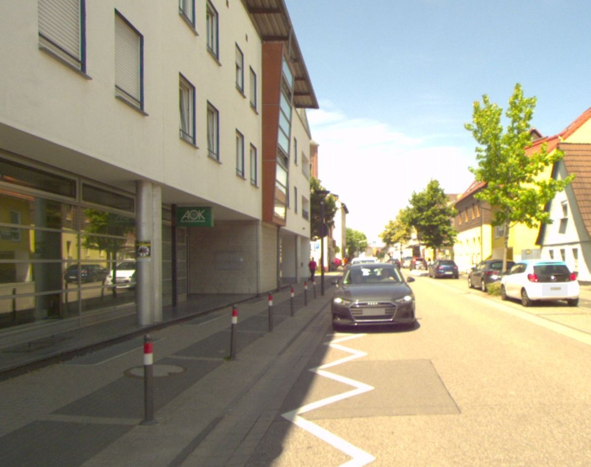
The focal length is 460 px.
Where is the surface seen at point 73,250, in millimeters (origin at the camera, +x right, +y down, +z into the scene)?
(-3910, 348, 9176)

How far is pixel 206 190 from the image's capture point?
12509mm

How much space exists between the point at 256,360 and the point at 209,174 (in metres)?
6.27

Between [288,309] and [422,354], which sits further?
[288,309]

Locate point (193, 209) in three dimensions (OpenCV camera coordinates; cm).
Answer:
(-273, -63, 1378)

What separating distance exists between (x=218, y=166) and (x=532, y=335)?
9.16m

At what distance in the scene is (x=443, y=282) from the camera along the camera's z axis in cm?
2928

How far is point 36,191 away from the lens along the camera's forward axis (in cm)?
987

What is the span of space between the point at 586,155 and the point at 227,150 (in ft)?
53.8

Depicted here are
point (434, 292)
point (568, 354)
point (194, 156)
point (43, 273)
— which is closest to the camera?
point (568, 354)

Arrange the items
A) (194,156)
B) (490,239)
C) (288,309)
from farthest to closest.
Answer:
(490,239) → (288,309) → (194,156)

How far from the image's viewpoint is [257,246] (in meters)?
18.1

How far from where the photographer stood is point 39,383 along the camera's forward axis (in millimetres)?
6442

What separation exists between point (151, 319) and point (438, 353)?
5.75 m

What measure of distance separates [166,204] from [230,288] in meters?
6.45

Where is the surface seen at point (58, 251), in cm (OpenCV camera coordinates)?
(-466, 40, 1029)

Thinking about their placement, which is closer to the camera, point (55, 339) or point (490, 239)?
point (55, 339)

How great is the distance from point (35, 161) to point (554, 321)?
1146cm

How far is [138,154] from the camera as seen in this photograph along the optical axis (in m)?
9.07

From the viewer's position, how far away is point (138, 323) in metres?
11.2

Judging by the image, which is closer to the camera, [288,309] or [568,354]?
[568,354]

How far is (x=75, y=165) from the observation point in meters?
7.56

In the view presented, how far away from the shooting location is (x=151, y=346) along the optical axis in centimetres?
889
